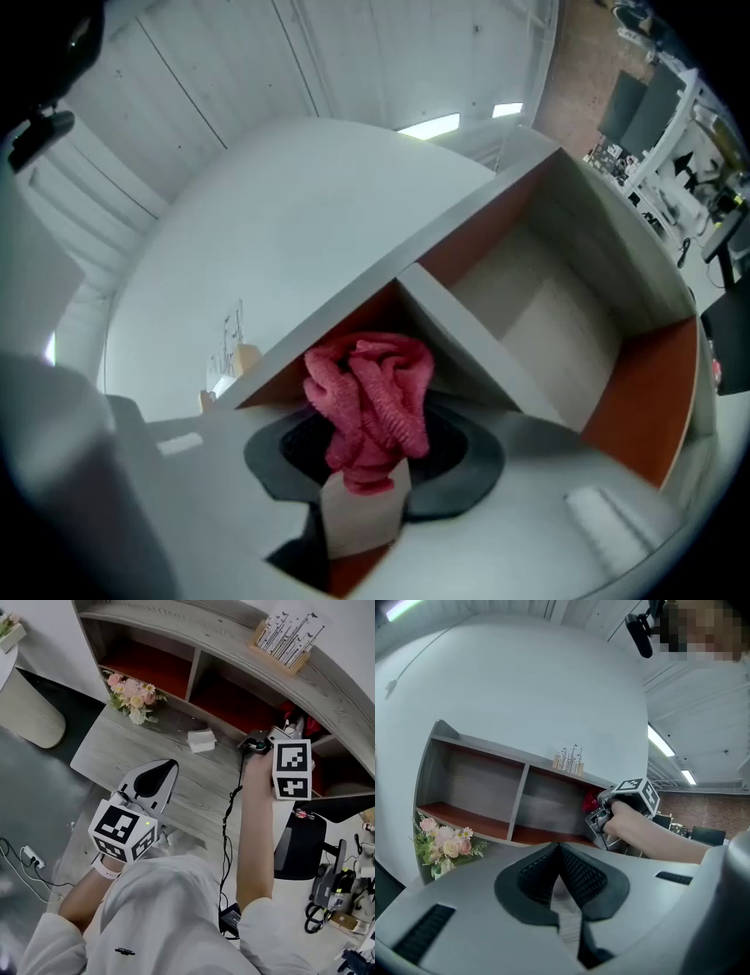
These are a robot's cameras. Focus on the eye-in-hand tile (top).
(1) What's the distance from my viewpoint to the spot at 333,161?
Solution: 14.1 in
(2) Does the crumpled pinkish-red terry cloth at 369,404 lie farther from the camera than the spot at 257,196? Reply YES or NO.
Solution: NO
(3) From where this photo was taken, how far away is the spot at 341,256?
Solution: 9.8 in
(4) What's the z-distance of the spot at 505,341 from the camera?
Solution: 6.9 in
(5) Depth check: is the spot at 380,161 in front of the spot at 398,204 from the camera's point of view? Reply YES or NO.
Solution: NO
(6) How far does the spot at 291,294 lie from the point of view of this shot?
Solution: 9.5 in
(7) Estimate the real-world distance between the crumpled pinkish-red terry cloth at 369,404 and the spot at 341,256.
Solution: 8.3 in
